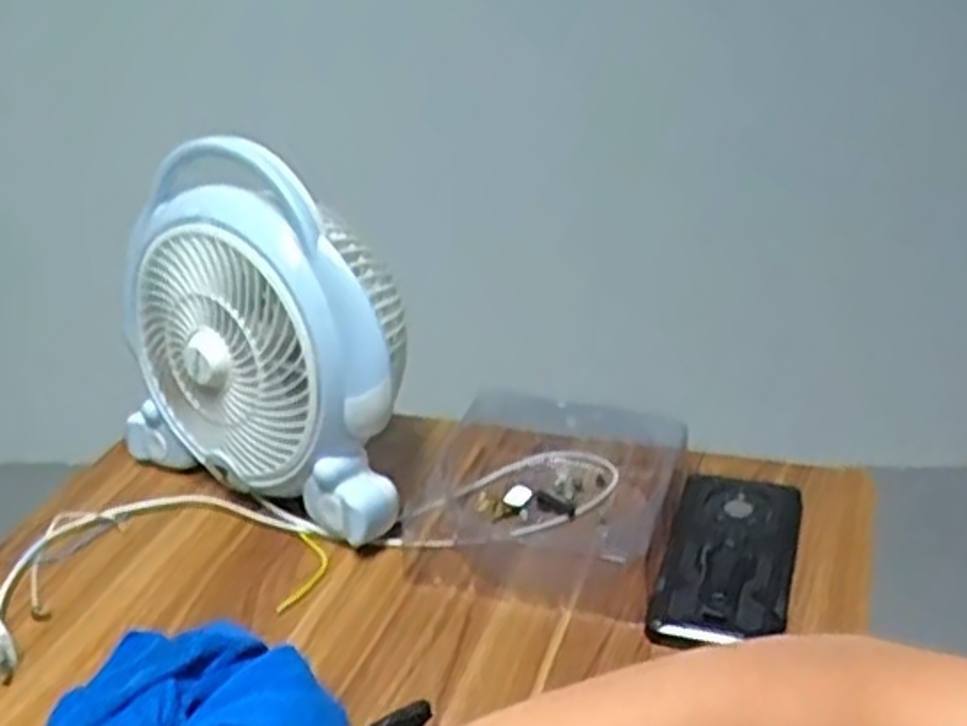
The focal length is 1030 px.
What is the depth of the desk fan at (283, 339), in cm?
77.1
